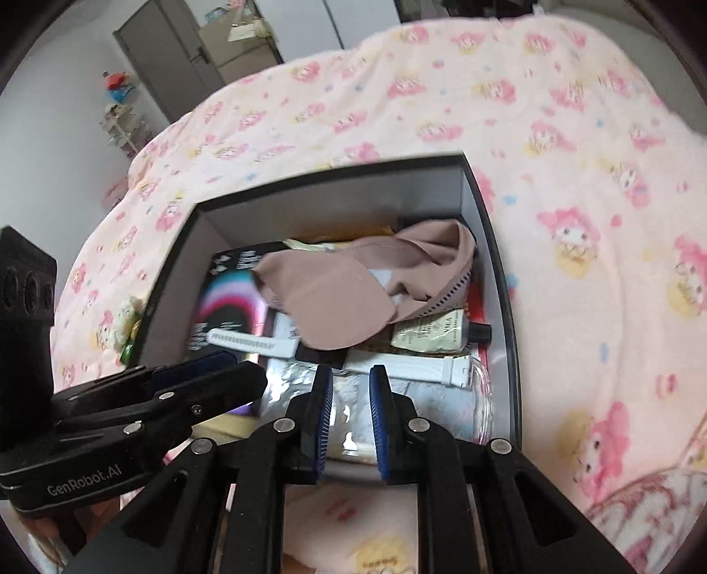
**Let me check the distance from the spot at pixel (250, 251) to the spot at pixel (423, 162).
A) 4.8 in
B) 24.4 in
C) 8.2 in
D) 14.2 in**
C

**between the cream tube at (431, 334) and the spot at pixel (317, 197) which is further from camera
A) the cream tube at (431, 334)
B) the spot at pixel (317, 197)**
B

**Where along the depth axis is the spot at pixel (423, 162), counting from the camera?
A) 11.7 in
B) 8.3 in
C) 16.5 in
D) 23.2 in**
B

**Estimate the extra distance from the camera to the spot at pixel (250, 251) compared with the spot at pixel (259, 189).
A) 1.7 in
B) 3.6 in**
A

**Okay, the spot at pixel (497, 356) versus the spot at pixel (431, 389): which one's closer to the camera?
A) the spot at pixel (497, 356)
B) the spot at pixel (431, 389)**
A

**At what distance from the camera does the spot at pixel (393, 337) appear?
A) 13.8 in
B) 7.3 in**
B

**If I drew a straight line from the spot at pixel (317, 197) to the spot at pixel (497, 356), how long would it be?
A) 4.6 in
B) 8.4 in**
B

